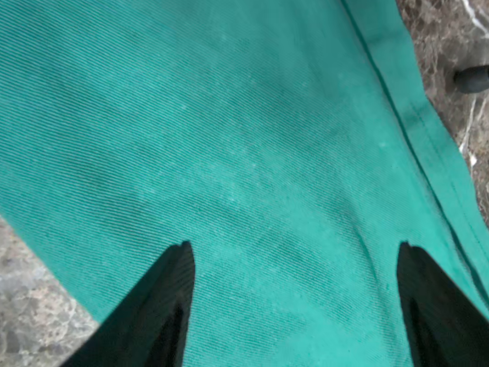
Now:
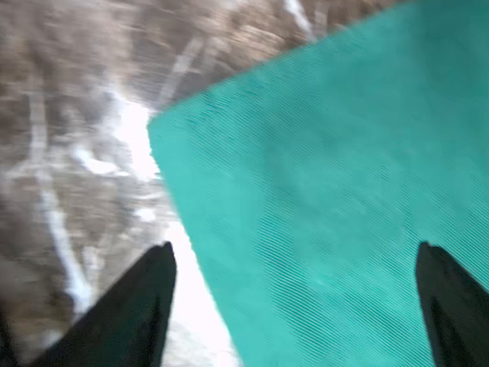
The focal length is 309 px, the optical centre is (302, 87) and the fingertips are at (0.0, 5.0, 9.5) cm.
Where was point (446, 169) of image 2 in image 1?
[266, 54]
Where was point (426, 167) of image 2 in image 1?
[245, 54]
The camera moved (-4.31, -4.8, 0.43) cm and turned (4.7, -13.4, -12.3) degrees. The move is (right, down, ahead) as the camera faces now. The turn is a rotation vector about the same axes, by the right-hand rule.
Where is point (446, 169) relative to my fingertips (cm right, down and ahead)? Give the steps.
Match in image 1: (266, 54)
Lens distortion: small, but non-square pixels can throw off triangulation
Depth by eye ~ 18.5 cm
Right of the camera ~ 8.6 cm
Down from the camera ~ 4.6 cm
From the fingertips = (right, down, depth) - fingertips = (8.6, 4.6, 18.5) - (0.0, 5.0, 9.5) = (8.6, -0.4, 9.0) cm
Would the fingertips close on that exact spot? no
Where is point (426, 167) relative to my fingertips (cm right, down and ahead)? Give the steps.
Match in image 1: (245, 54)
Lens distortion: small, but non-square pixels can throw off triangulation
Depth by eye ~ 18.4 cm
Right of the camera ~ 7.4 cm
Down from the camera ~ 4.5 cm
From the fingertips = (right, down, depth) - fingertips = (7.4, 4.5, 18.4) - (0.0, 5.0, 9.5) = (7.4, -0.5, 8.9) cm
Would the fingertips close on that exact spot? no
